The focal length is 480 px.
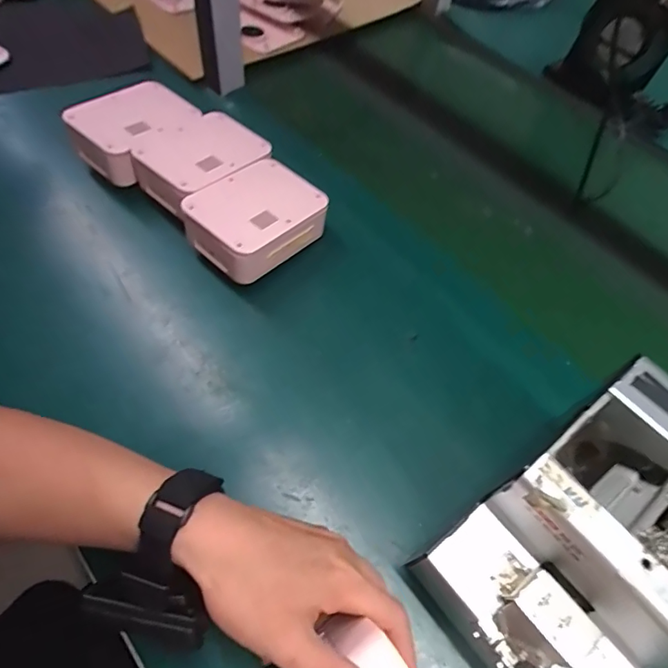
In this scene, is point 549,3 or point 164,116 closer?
point 164,116

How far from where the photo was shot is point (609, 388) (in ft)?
0.961

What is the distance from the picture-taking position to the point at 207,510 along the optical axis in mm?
282

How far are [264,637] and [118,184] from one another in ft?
1.648

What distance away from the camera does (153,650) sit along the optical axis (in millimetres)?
338

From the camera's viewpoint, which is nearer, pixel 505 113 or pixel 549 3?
pixel 549 3

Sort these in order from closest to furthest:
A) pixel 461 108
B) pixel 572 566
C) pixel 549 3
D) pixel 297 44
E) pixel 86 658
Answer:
pixel 572 566 < pixel 86 658 < pixel 297 44 < pixel 549 3 < pixel 461 108

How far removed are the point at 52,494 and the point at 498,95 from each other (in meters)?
1.152

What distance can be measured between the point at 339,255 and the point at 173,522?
1.238ft

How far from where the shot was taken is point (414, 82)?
97.7 centimetres

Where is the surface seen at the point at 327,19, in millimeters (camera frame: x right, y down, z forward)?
(-11, -493, 749)

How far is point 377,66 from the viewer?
86.4 centimetres

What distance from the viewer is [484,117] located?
44.23 inches

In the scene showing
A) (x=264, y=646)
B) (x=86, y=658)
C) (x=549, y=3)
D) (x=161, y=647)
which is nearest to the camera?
(x=264, y=646)

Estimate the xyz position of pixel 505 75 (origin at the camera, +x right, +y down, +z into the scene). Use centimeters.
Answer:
(37.2, -56.1, 103.8)

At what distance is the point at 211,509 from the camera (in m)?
0.284

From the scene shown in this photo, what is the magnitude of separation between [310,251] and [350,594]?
34.7 cm

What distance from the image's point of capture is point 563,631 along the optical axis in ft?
0.874

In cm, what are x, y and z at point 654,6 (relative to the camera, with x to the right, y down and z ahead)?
(42.1, -42.9, 62.7)

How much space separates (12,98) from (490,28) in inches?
32.54

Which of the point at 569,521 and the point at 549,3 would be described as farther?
the point at 549,3

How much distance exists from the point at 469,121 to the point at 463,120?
0.031 m

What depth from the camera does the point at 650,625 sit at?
27.1cm
